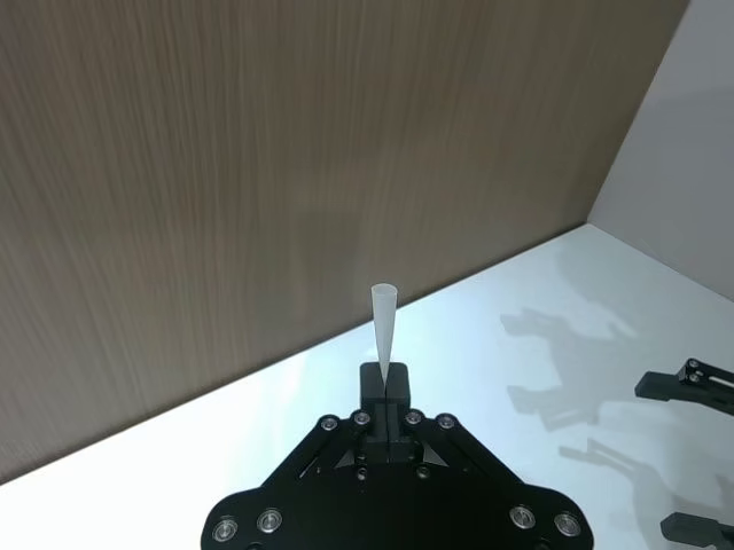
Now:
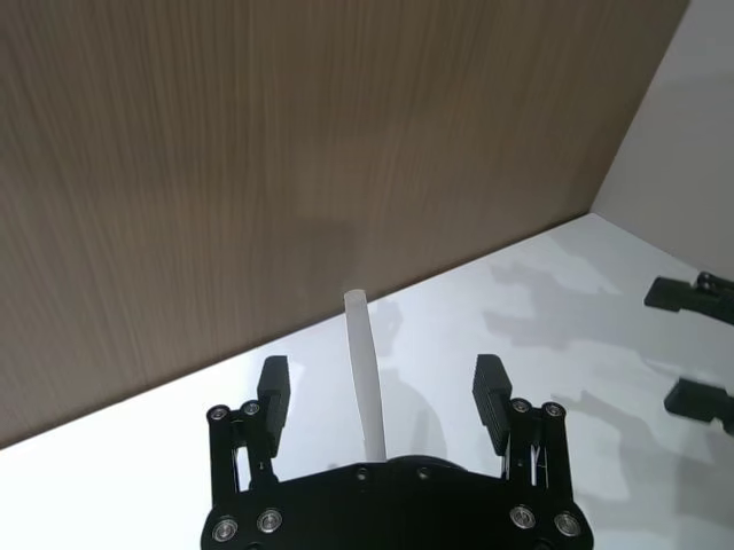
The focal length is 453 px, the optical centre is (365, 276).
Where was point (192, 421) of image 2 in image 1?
[192, 448]
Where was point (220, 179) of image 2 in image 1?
[213, 213]
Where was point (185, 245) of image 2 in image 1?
[180, 278]
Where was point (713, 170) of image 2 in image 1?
[710, 179]
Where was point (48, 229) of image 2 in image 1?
[44, 271]
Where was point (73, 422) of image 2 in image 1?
[75, 453]
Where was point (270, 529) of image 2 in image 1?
on the gripper
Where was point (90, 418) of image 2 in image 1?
[91, 449]
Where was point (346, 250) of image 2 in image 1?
[343, 272]
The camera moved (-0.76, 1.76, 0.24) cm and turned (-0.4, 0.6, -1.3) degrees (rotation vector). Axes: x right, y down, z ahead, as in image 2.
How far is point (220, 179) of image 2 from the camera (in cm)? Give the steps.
In image 1: (213, 213)
Lens distortion: small
With the camera's turn undone = (213, 213) rotated by (0.4, -0.6, 1.3) degrees = (209, 206)
Disparity in y = 206 - 179 = 27 px
Pixels from centre = 206 - 276 = -70 px
Depth = (focal length · move down - pixels from centre · move ahead) / disparity = (453 · 1.76 - (-70) · 0.24) / 27 = (797.28 - (-16.8)) / 27 = 814.08 / 27 = 30.2 cm
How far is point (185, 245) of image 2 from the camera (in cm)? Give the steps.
In image 1: (180, 278)
Lens distortion: small
With the camera's turn undone = (180, 278) rotated by (0.4, -0.6, 1.3) degrees = (174, 271)
Disparity in y = 271 - 245 = 26 px
Pixels from centre = 271 - 276 = -5 px
Depth = (focal length · move down - pixels from centre · move ahead) / disparity = (453 · 1.76 - (-5) · 0.24) / 26 = (797.28 - (-1.2)) / 26 = 798.48 / 26 = 30.7 cm
